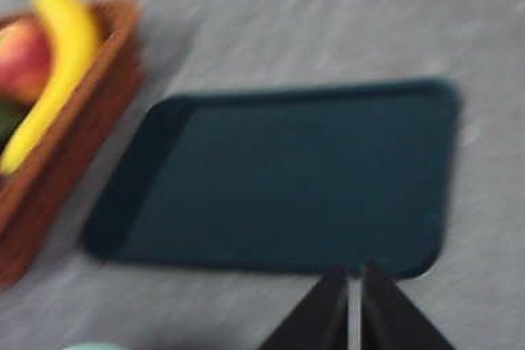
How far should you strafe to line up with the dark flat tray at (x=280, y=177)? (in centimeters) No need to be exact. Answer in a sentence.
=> Measured left/right from the fingertips, the dark flat tray at (x=280, y=177) sits 5cm to the left.
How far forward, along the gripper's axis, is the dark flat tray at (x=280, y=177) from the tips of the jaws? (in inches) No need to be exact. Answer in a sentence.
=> The approach depth from the fingertips to the dark flat tray at (x=280, y=177) is about 12in.
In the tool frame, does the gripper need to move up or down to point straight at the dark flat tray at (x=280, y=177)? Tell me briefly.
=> You'd move down.
